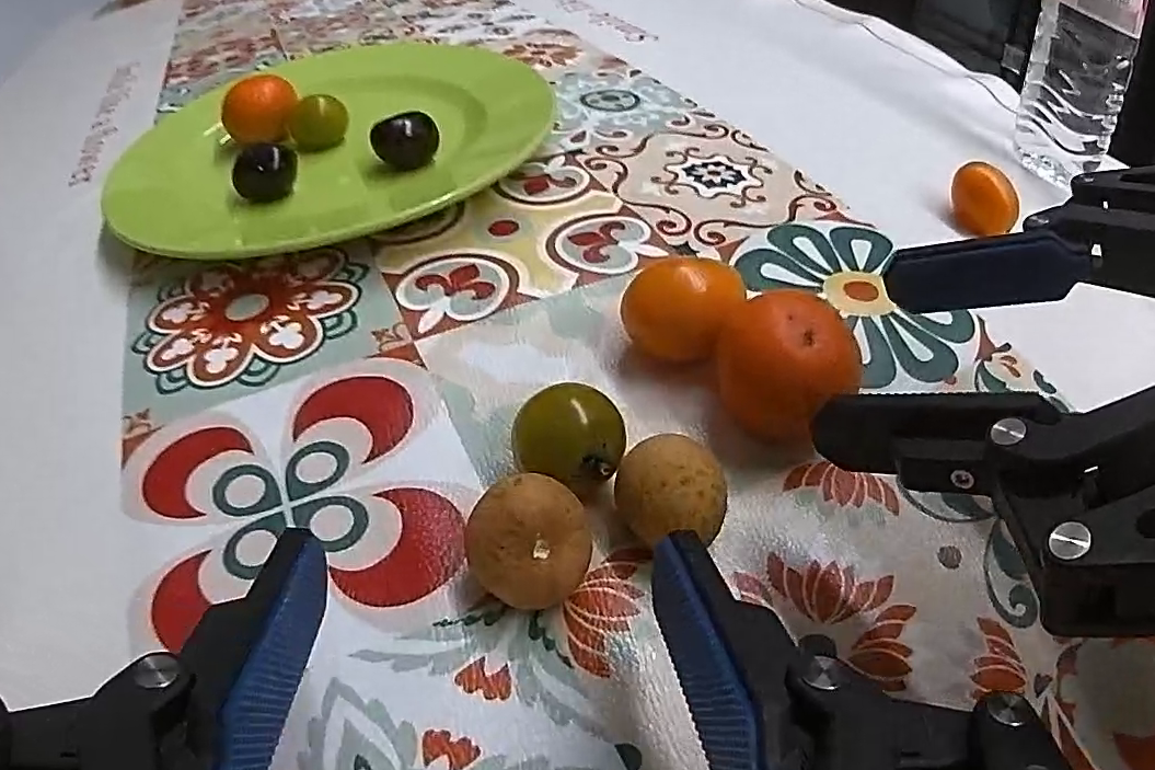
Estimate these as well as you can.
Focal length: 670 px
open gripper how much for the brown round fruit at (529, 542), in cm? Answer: ~2.7 centimetres
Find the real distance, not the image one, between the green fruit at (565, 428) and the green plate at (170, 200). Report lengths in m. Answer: ~0.217 metres
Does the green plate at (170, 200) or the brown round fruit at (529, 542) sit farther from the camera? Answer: the green plate
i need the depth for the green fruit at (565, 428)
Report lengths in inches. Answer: ~6.0 inches
